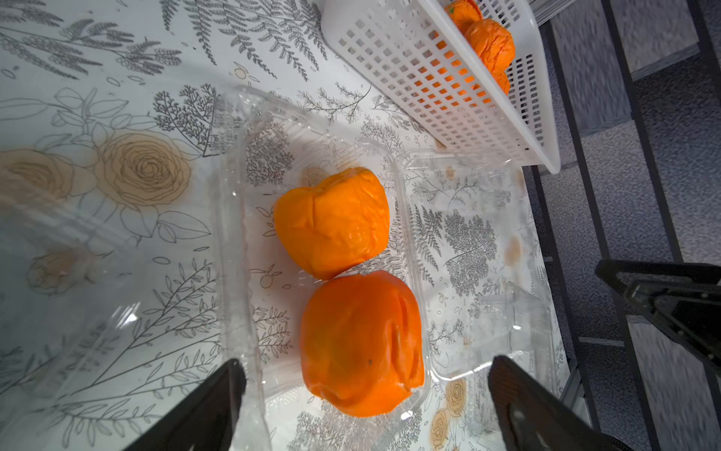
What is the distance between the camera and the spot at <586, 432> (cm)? 6.1
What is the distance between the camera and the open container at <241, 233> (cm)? 16.4
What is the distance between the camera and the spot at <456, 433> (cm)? 26.5
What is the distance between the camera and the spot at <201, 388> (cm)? 7.8
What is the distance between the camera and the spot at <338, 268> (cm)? 16.2
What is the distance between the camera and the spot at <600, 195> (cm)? 51.7
